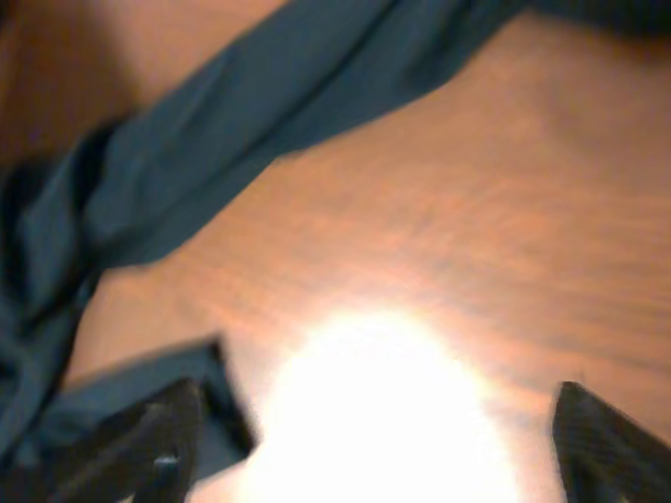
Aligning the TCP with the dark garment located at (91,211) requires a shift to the left.
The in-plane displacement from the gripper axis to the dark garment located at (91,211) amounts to 7.9 inches to the left and 1.4 inches down.
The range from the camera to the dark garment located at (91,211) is 12.4 inches.
